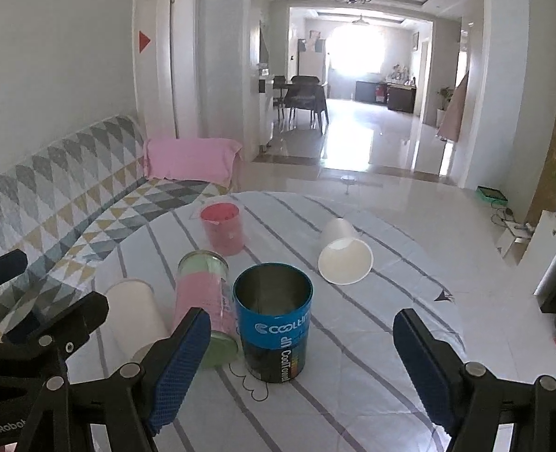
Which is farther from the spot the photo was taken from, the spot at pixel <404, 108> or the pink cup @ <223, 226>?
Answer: The spot at pixel <404, 108>
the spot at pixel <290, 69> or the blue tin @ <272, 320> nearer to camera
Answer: The blue tin @ <272, 320>
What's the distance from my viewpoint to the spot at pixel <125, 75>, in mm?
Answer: Approx. 1528 millimeters
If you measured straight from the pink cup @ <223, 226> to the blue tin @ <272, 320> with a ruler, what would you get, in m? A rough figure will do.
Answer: Approx. 0.22 meters
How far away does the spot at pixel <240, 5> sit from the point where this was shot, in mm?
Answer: Approx. 1984 millimeters
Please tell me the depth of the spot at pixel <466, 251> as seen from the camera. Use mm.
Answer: Approx. 1548 millimeters
